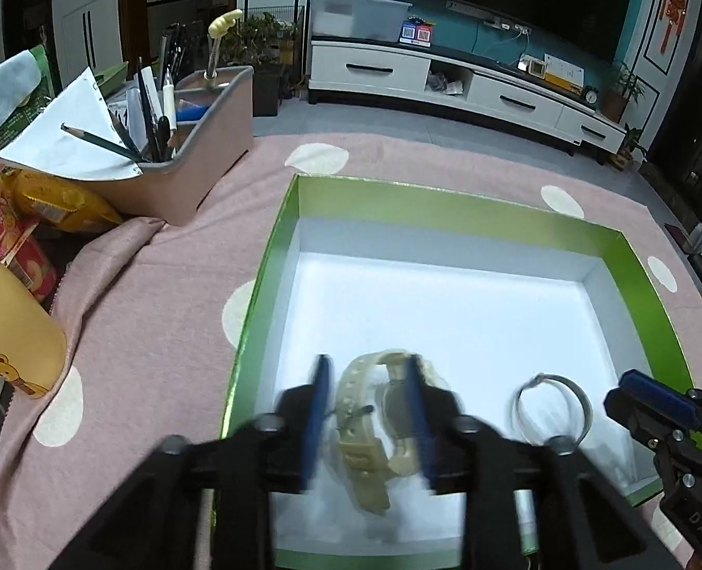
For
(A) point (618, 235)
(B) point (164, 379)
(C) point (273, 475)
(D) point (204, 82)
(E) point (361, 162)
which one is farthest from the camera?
(E) point (361, 162)

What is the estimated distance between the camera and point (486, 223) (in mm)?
213

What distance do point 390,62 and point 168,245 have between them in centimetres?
155.6

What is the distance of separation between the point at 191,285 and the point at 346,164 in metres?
0.211

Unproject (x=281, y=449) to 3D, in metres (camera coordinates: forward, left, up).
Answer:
(0.074, 0.019, -0.043)

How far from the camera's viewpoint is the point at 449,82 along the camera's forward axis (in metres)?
1.447

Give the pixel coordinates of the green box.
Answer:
(642, 285)

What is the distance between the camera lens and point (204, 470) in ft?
0.217

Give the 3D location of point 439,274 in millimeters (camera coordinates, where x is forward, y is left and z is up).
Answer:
(247, -70, 8)

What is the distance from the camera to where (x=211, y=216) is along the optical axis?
0.270m

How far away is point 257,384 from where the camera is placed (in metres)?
0.139

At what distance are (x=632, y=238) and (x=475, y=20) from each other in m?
1.768

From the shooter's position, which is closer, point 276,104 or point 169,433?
point 169,433

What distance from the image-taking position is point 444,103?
147.3 centimetres

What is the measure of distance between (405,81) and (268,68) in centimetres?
70.3

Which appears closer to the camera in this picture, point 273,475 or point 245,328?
point 273,475

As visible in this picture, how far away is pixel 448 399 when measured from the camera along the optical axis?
0.306ft

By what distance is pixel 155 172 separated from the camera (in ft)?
0.696
